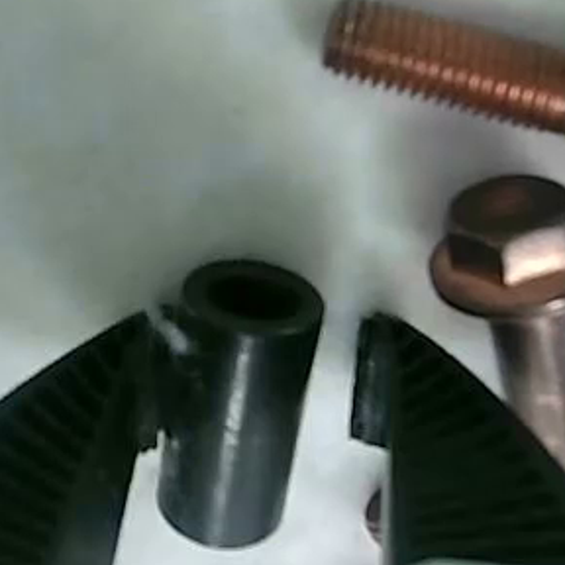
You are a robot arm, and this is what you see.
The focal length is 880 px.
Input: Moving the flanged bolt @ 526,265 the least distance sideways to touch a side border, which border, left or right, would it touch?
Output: right
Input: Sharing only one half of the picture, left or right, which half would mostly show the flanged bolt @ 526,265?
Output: right
